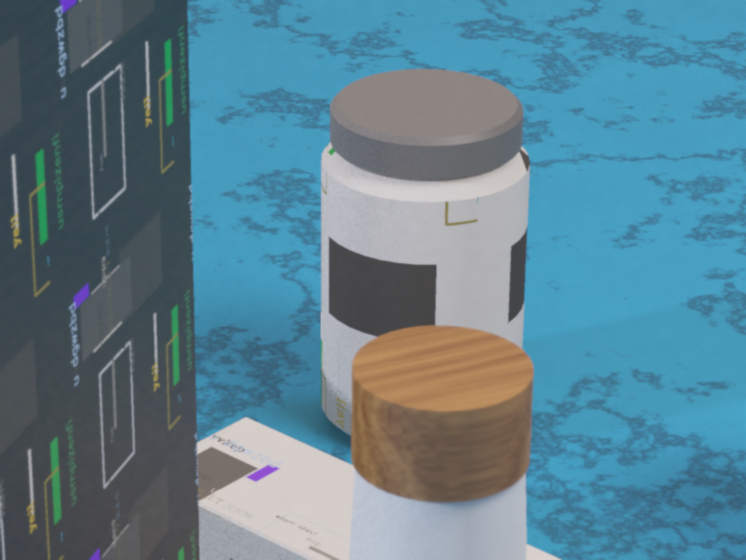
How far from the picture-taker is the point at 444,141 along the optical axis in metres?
0.81

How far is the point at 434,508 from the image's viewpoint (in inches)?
16.53

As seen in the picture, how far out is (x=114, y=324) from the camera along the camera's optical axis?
0.54 m

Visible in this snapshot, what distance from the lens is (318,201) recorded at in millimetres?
1043

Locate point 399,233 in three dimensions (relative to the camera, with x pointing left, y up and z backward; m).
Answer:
(-0.009, 0.015, -0.818)

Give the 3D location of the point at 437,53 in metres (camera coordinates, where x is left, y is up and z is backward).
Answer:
(-0.030, 0.105, -1.193)

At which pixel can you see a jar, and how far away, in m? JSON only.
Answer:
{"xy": [420, 215], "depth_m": 0.814}

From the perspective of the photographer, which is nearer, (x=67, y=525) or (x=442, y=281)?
(x=67, y=525)

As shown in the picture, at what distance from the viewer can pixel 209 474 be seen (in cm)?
76.8

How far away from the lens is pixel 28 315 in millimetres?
500

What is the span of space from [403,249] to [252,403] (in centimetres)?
10.2

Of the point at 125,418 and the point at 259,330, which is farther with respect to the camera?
the point at 259,330

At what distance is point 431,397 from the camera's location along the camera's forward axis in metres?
0.41

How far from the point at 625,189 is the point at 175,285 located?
50.6cm

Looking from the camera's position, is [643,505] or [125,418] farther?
[643,505]

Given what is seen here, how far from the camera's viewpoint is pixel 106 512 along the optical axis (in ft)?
1.82

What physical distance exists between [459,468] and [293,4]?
852mm

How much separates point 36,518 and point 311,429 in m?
0.36
